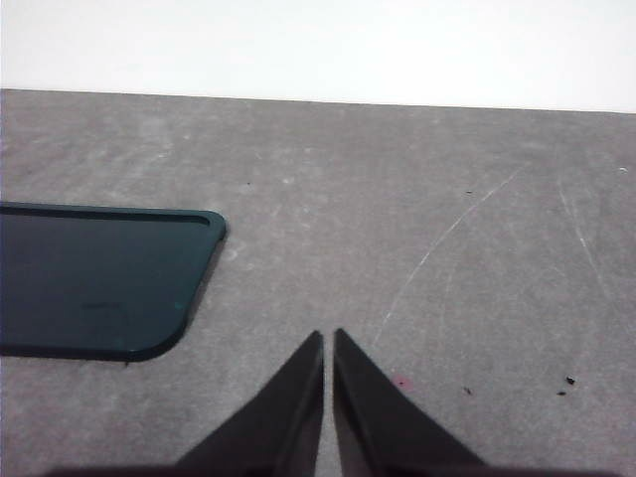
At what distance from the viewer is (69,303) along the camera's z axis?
0.295m

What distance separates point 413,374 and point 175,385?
5.31 inches

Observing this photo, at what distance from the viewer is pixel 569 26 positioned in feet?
2.050

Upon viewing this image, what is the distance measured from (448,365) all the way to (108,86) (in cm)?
66.3

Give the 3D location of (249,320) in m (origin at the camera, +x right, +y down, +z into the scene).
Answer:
(-0.050, 0.055, 0.293)

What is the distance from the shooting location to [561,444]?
226 mm

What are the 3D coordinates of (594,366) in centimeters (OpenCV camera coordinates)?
(16.2, 7.8, 27.1)

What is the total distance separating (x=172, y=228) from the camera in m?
0.377

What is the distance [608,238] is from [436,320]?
0.668ft

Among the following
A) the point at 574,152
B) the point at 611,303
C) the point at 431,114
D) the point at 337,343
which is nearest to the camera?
the point at 337,343

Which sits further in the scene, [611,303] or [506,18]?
[506,18]

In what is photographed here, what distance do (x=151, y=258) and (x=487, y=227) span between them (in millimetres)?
285

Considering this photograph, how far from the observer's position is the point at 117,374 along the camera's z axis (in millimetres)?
254

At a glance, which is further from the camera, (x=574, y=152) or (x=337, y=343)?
(x=574, y=152)

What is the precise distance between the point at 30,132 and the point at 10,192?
16.5 centimetres

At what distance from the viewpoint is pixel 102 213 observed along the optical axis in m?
0.389

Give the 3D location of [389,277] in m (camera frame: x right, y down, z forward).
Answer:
(0.048, 0.031, 0.336)

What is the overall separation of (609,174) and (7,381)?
22.67 inches

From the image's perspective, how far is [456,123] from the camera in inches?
24.95

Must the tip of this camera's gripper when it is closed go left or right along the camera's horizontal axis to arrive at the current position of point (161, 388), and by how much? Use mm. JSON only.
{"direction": "left", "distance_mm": 91}

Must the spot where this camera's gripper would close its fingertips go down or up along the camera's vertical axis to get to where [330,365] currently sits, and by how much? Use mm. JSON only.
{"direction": "down", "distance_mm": 46}

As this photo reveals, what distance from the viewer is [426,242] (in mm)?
377

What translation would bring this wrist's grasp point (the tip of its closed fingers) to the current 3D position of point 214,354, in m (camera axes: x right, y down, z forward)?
(-0.068, 0.041, 0.146)

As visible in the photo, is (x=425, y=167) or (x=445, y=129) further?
(x=445, y=129)

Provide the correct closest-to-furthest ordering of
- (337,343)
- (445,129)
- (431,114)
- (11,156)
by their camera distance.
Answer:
(337,343), (11,156), (445,129), (431,114)

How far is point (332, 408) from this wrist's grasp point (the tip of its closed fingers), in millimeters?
130

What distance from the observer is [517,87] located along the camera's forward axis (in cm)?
67.2
